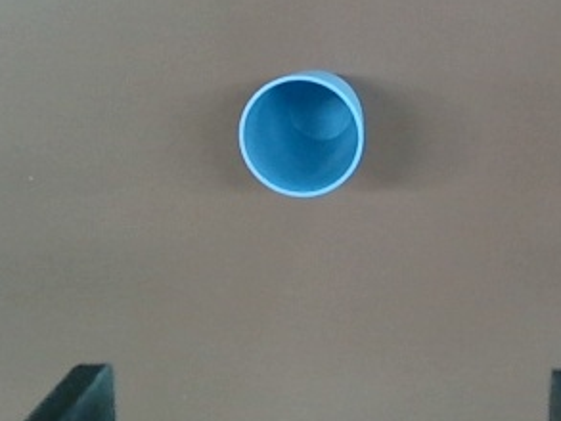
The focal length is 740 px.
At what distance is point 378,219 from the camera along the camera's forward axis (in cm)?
58.8

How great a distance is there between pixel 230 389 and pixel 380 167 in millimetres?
230

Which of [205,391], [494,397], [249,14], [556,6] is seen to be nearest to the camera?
[556,6]

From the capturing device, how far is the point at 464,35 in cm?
53.2

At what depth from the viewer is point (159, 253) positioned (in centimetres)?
62.8

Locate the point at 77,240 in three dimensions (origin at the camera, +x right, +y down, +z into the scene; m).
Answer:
(-0.162, 0.022, 0.637)

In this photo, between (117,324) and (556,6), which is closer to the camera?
(556,6)

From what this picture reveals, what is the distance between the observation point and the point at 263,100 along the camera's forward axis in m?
0.517

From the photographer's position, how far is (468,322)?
0.601 meters

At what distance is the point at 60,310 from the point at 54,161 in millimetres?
128

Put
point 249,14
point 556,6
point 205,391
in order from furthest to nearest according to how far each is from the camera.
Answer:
point 205,391
point 249,14
point 556,6

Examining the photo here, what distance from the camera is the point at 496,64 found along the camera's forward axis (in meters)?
0.534

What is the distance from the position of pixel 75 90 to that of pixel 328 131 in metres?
0.200

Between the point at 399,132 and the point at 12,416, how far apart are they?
0.416 metres

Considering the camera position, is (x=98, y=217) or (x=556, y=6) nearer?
(x=556, y=6)

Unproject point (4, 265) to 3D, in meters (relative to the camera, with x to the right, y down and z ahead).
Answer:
(-0.223, 0.042, 0.655)

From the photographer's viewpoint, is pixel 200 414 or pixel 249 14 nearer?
pixel 249 14

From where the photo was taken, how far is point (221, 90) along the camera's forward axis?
0.578 metres

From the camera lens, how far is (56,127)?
61.0 centimetres

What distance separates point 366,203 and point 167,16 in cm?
21.1

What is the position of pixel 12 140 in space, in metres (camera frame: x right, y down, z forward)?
(-0.210, -0.057, 0.620)

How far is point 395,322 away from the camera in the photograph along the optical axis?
0.612 meters

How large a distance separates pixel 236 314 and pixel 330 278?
0.277ft
